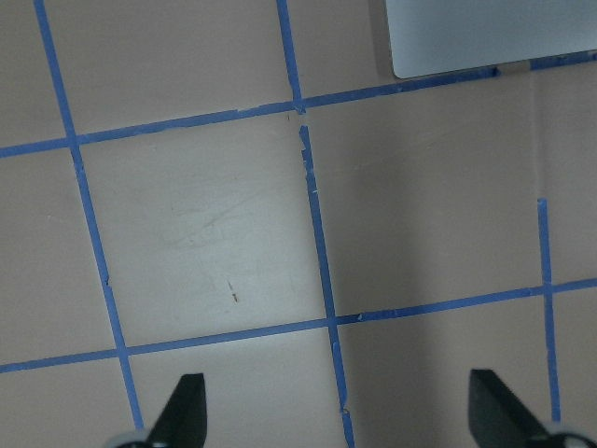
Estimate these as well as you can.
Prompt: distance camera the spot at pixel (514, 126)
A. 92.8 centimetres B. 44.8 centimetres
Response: B

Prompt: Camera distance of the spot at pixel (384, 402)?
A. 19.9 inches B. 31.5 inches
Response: A

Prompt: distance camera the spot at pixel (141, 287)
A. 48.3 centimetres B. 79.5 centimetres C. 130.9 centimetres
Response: A

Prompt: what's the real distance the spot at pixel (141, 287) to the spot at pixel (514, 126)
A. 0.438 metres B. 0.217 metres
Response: A

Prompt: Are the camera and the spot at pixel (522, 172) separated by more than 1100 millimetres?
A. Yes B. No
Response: B

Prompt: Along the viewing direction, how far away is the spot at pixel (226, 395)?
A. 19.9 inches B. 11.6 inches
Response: A

